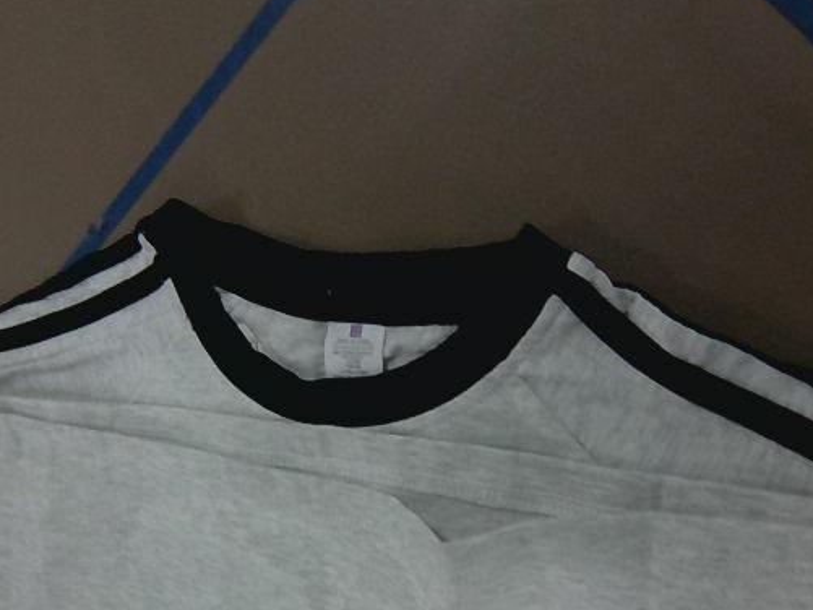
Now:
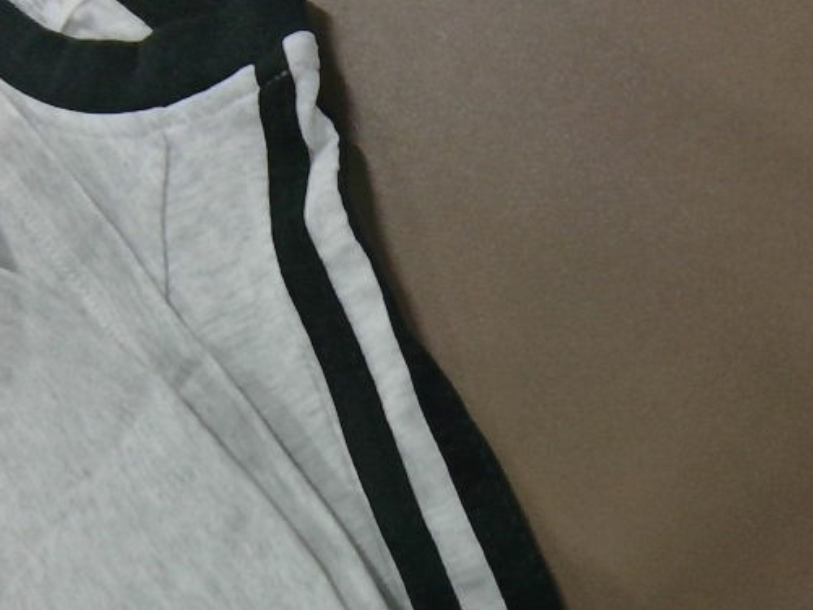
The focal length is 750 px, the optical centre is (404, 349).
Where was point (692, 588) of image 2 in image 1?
out of view
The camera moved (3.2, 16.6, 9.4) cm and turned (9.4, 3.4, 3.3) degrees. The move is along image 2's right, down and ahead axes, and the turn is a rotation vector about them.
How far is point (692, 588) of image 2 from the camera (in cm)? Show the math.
Same point in image 1: out of view, so can't triangulate
Depth ≈ 14.9 cm
